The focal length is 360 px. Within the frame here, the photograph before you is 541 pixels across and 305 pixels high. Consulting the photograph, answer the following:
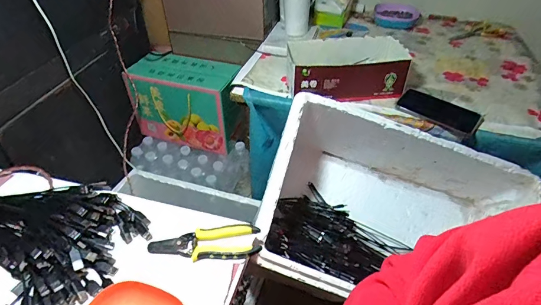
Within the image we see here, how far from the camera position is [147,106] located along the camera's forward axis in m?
1.096

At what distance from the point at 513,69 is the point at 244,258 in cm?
85.1

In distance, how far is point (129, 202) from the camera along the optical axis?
0.619m

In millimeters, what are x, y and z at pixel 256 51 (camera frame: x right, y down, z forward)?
(-38, -278, 986)

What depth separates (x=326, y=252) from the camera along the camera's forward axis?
0.680m

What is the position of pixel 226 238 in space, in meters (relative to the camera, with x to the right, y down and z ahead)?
(-0.068, 0.133, 0.553)

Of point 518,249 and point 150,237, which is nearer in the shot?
point 518,249

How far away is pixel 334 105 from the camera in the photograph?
70.3cm

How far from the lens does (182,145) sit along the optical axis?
3.775 ft

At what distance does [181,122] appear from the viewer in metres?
1.096

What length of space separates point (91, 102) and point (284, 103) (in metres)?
0.512

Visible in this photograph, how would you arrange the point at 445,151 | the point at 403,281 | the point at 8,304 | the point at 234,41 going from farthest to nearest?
1. the point at 234,41
2. the point at 445,151
3. the point at 8,304
4. the point at 403,281

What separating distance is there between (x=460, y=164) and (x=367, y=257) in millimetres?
271

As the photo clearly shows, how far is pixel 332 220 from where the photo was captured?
2.414 ft

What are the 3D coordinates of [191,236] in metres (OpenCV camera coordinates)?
(-0.124, 0.131, 0.560)

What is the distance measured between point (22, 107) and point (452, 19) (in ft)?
3.875

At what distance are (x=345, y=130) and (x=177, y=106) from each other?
1.751 ft

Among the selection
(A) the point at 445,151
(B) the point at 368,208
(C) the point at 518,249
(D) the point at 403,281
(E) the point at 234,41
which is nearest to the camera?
(C) the point at 518,249

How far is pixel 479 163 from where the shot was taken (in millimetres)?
712

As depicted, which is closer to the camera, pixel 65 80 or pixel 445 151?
pixel 445 151

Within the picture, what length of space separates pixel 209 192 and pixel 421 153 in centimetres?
57.1

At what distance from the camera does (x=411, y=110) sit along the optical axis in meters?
0.769

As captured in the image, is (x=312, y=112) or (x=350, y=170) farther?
(x=350, y=170)
